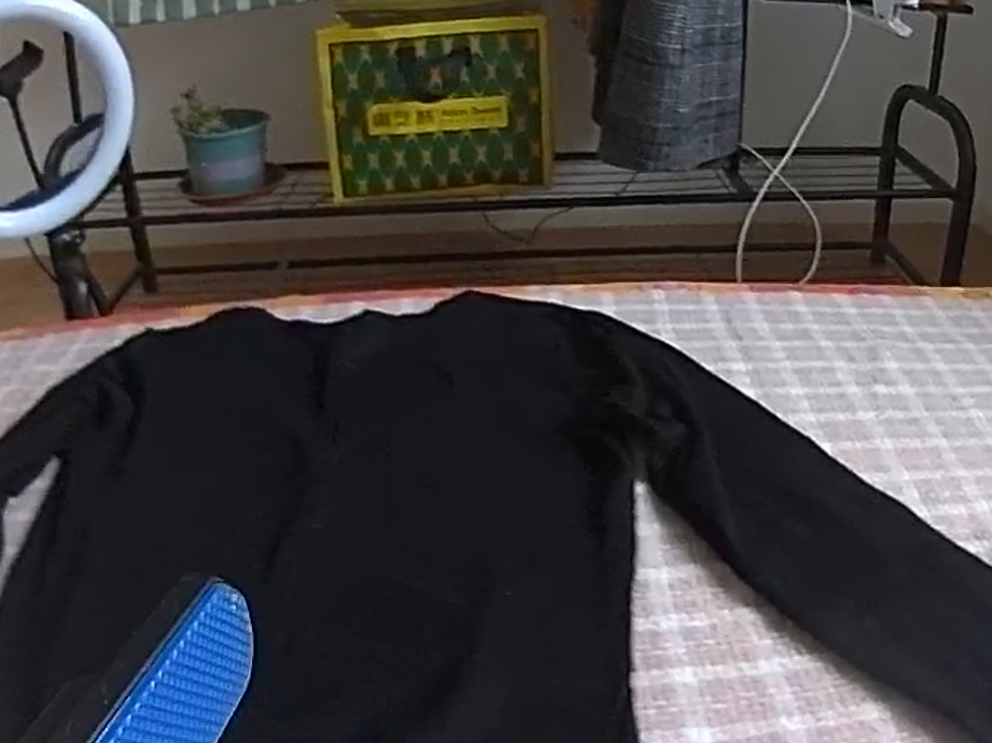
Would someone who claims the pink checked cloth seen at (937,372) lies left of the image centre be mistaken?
Yes

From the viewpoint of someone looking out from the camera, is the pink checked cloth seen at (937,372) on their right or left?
Right

